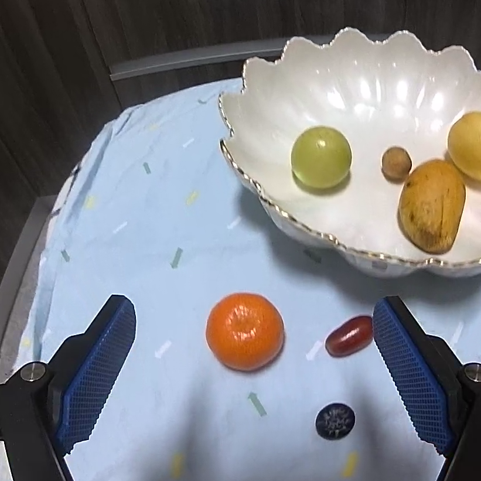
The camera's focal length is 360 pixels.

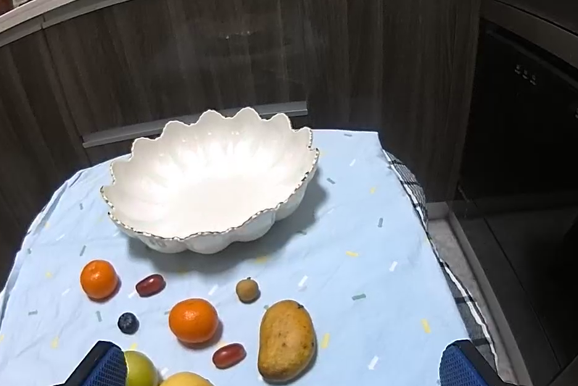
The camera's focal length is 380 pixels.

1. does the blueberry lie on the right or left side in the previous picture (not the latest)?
right
